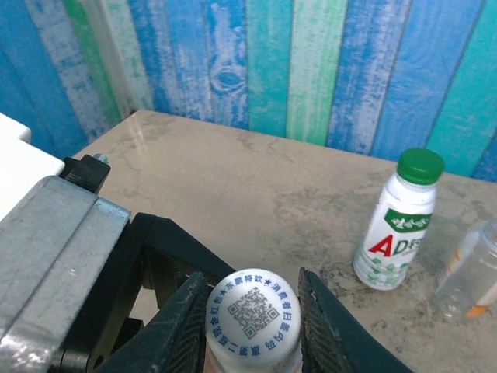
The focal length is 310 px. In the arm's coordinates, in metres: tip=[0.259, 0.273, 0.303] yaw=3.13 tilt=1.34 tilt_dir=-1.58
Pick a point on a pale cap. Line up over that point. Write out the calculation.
Pale cap: at (252, 319)
Going straight down, the gripper lands at: (253, 288)
Gap right in the image ~ 0.000 m
Gap up in the image ~ -0.011 m
Image right, in the arm's axes = (cos(yaw), sin(yaw)) = (cos(3.13), sin(3.13)) = (-1.000, 0.012)
Image up, in the arm's axes = (-sin(yaw), cos(yaw)) = (-0.012, -1.000)
Move = gap right * image right + gap up * image up = 0.000 * (-1.000, 0.012) + (-0.011) * (-0.012, -1.000) = (0.000, 0.011) m
New position = tip + move = (0.259, 0.273) + (0.000, 0.011) = (0.259, 0.284) m
Length of the move = sqrt(0.000**2 + 0.011**2) = 0.011 m
Lined up to begin with (within 0.02 m)? 0.011 < 0.02, so yes
